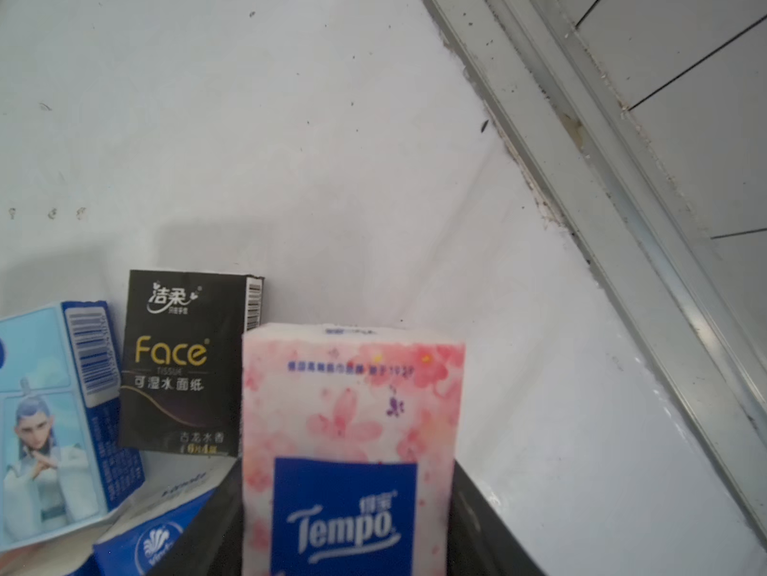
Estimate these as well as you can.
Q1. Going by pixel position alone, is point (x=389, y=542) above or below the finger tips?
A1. below

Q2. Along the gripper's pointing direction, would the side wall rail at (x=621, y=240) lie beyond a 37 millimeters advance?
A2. yes

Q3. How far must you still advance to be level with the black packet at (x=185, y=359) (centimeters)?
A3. 3.0 centimeters

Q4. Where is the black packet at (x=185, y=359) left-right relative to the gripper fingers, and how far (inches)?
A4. left 2.3 inches

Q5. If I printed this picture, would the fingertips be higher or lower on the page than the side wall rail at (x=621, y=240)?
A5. lower

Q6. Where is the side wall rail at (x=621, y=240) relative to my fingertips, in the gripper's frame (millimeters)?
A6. right 120 millimeters; up 42 millimeters; forward 74 millimeters

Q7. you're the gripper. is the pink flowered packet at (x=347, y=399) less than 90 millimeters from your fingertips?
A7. yes

